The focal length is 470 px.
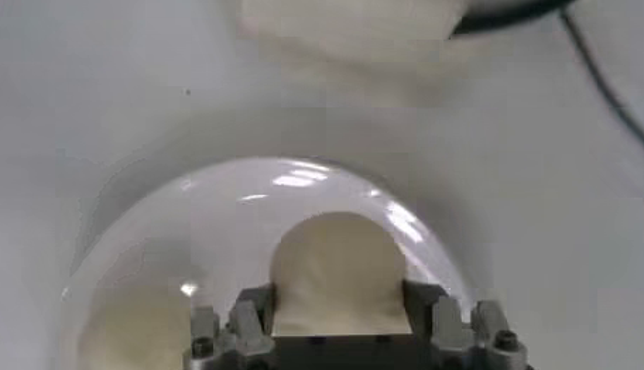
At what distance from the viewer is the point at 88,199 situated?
0.344 metres

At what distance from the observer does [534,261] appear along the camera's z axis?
14.41 inches

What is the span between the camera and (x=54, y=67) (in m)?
0.349

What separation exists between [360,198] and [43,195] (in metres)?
0.232

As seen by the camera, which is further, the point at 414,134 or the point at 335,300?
the point at 414,134

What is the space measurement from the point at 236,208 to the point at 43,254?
14.5 cm

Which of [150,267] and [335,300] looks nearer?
[335,300]

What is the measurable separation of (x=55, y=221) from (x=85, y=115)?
8.1cm

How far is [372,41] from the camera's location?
0.171 m

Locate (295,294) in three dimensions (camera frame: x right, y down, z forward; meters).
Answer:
(-0.013, 0.054, 0.231)

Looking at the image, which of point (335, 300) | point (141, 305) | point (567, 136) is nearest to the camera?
point (335, 300)

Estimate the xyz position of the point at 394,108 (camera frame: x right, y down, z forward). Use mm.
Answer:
(58, -60, 367)

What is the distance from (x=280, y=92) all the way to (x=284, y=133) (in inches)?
1.26

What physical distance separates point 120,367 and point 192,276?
80 millimetres

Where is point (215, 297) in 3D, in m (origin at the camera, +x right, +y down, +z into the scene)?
(-0.077, 0.082, 0.339)

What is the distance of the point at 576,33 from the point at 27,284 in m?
0.473

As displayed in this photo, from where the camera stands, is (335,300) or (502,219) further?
(502,219)

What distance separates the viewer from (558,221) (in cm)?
37.0

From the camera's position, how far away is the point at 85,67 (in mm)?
351

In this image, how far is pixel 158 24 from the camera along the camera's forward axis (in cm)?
35.8

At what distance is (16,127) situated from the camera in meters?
0.344

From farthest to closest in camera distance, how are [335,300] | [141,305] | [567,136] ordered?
[567,136], [141,305], [335,300]

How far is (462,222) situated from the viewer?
36.4 cm
